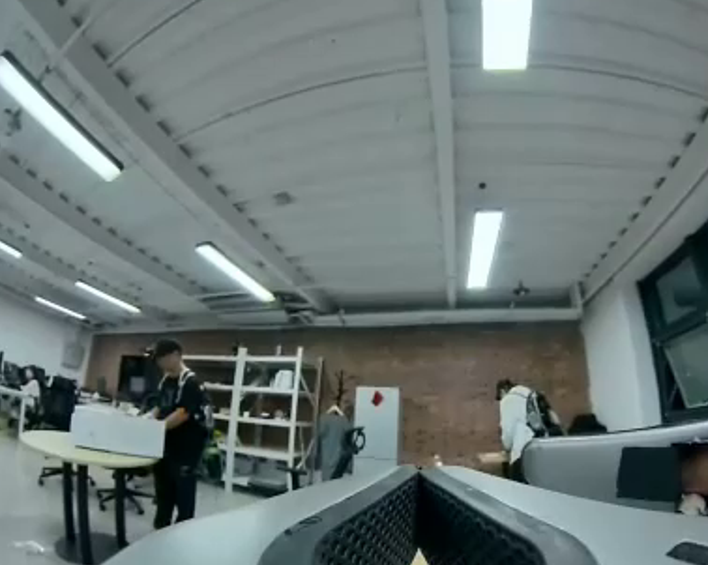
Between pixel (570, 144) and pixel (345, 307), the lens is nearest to pixel (570, 144).
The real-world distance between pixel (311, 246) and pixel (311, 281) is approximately 0.86 m.
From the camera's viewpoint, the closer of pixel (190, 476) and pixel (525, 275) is pixel (190, 476).
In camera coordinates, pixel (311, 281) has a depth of 3.85 m.
